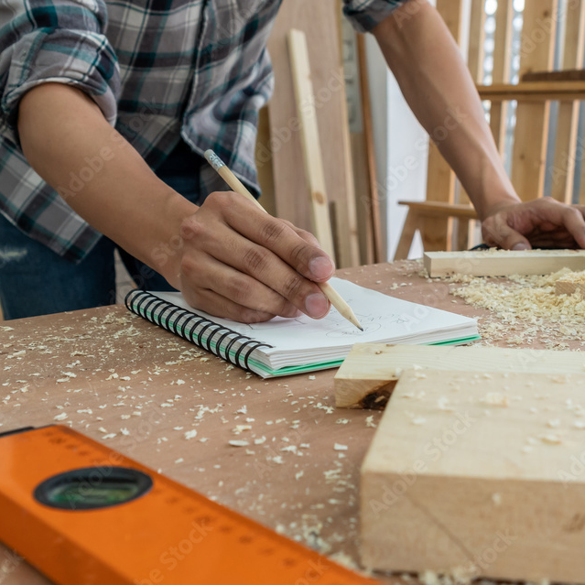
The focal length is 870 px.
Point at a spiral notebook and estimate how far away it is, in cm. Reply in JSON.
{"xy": [303, 330], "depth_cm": 53.9}
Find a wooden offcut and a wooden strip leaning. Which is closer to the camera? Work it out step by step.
Wooden offcut: at (504, 261), depth ≈ 71.9 cm
Wooden strip leaning: at (309, 139), depth ≈ 144.2 cm
Compare the depths: 71.9 < 144.2
Closer: wooden offcut
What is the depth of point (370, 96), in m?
1.646
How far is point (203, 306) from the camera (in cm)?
56.9
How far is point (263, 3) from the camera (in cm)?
75.0
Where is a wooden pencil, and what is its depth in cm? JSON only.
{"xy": [246, 194], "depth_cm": 58.0}
